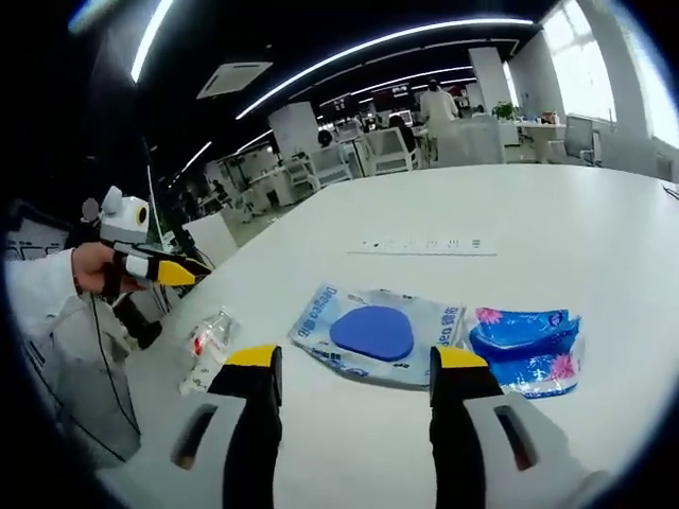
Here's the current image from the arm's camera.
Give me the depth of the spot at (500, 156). 1087 millimeters
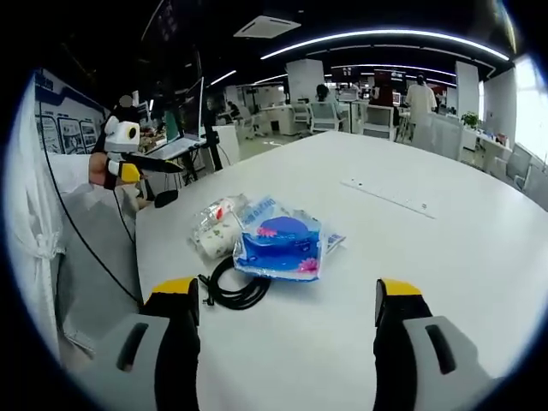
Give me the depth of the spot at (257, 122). 4675 millimeters
